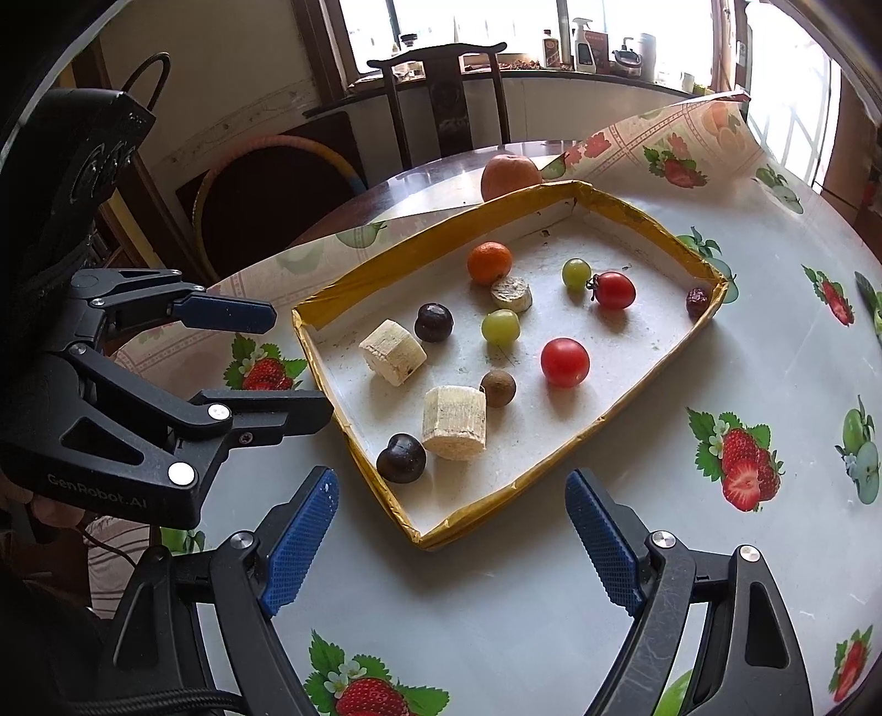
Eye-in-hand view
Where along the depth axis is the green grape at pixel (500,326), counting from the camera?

The camera is 220 millimetres from the green grape at pixel (500,326).

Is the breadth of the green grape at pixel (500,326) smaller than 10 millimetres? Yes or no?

No

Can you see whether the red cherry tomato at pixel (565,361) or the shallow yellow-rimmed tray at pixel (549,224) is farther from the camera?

The shallow yellow-rimmed tray is more distant.

